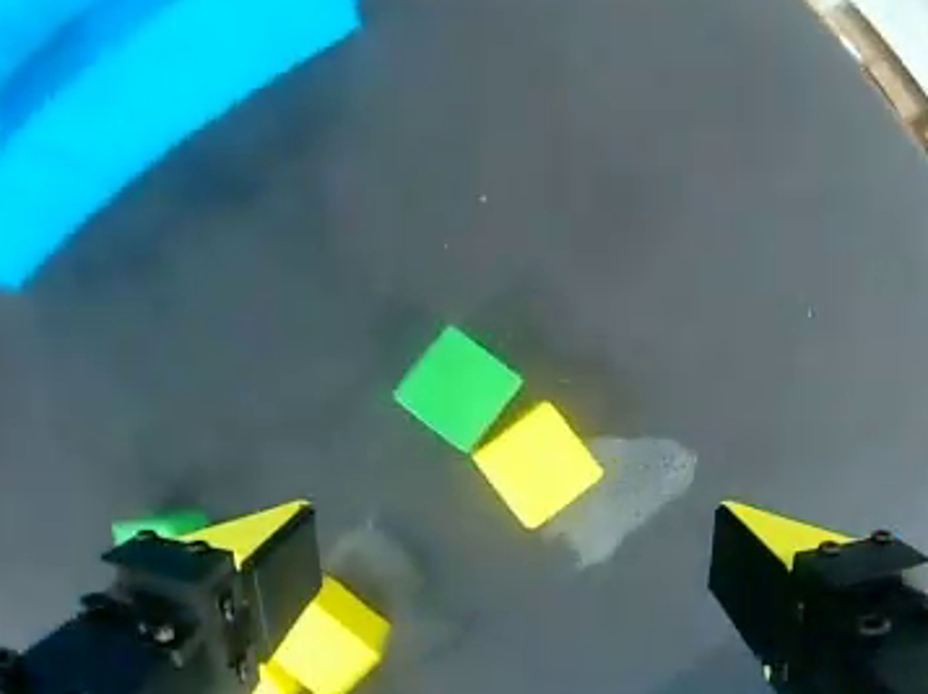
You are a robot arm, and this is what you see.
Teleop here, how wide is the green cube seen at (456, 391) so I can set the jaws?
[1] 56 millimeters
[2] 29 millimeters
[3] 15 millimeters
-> [2]
